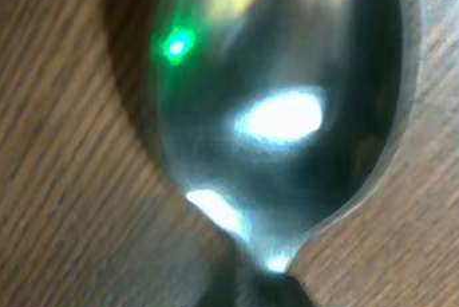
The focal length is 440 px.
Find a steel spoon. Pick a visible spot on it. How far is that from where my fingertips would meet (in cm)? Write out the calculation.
Where the fingertips would meet: at (250, 296), depth ~ 9.5 cm
Steel spoon: at (287, 31), depth ~ 7.7 cm
Ahead = object depth - fingertip depth = 7.7 - 9.5 = -1.8 cm
Right of the fingertips ~ 0.6 cm
Down from the fingertips ~ -5.3 cm
Straight-line distance = sqrt(ahead**2 + right**2 + down**2) = sqrt((-1.8)**2 + 0.6**2 + (-5.3)**2) = 5.6 cm
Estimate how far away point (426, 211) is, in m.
0.09
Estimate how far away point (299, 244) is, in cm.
9.1
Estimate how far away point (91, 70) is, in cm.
8.0
